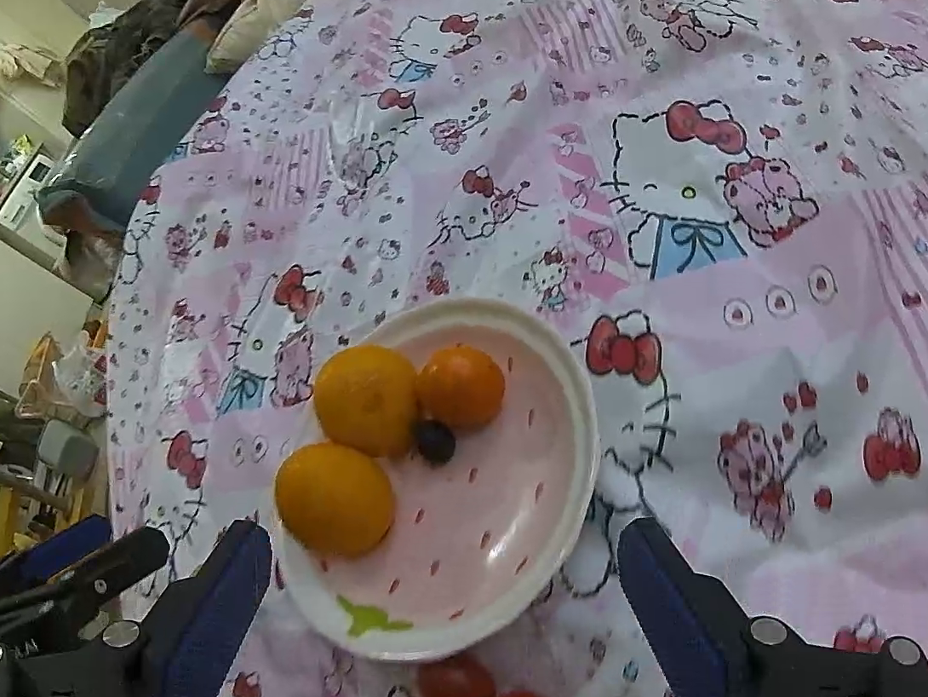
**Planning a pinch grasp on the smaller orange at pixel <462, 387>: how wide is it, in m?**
0.045 metres

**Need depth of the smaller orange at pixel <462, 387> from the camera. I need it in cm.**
26.2 centimetres

